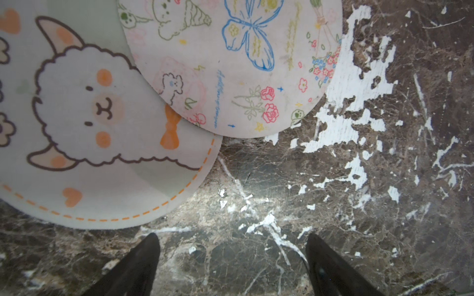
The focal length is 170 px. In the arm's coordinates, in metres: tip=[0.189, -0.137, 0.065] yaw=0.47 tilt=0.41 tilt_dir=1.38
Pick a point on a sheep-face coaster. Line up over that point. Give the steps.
Sheep-face coaster: at (237, 61)
Where the gripper would land: (216, 197)
Error right in the image ~ 0.018 m
Error up in the image ~ 0.108 m
Image right, in the arm's axes = (cos(yaw), sin(yaw)) = (cos(0.47), sin(0.47)) = (0.892, 0.453)
Image up, in the arm's axes = (-sin(yaw), cos(yaw)) = (-0.453, 0.892)
Move = error right * image right + error up * image up = 0.018 * (0.892, 0.453) + 0.108 * (-0.453, 0.892) = (-0.033, 0.104) m
Goal = tip + move = (0.189, -0.137) + (-0.033, 0.104) = (0.156, -0.033) m
Length of the move = sqrt((-0.033)**2 + 0.104**2) = 0.109 m
Lined up before the move (within 0.02 m)? 0.109 >= 0.02, so no
